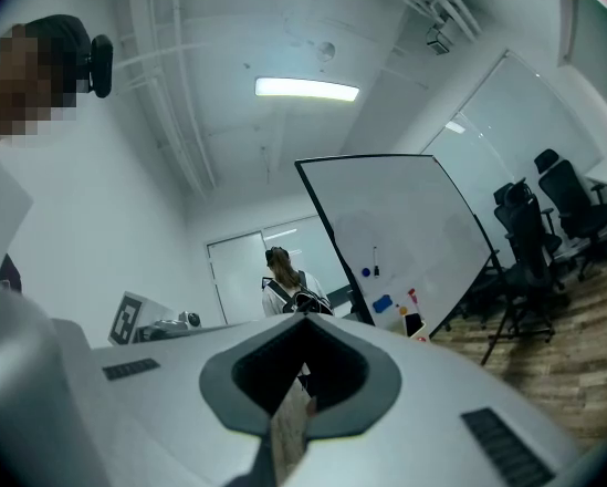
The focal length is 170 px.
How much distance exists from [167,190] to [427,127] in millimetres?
4136

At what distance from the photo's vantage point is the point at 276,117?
2.11 meters

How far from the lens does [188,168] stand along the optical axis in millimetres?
2033

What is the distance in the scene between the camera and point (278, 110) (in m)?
1.99

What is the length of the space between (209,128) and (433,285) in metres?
2.92

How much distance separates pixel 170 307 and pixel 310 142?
3.40 metres

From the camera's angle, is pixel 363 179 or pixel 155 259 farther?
pixel 155 259

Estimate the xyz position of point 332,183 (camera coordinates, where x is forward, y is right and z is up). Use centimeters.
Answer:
(68.1, 12.4, 25.8)

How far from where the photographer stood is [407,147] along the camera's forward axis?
2.42 meters

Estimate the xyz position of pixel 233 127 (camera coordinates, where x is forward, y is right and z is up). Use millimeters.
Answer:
(2031, -1037, 1691)

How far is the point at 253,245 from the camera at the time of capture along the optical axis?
2611 mm

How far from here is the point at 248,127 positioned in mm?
2129

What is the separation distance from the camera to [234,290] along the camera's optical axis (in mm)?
2344

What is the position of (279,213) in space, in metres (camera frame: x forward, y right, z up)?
(2.865, -0.427, 0.530)

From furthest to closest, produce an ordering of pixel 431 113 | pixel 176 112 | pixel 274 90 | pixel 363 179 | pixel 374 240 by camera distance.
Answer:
pixel 431 113 → pixel 176 112 → pixel 274 90 → pixel 363 179 → pixel 374 240

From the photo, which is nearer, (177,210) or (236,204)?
(177,210)

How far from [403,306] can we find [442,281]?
293 mm

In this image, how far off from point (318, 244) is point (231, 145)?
217.9cm

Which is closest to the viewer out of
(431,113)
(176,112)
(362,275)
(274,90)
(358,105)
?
(362,275)

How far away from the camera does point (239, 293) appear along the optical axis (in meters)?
2.34

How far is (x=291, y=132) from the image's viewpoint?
2535mm

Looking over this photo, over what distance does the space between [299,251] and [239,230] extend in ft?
3.40

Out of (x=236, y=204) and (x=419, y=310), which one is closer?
(x=419, y=310)
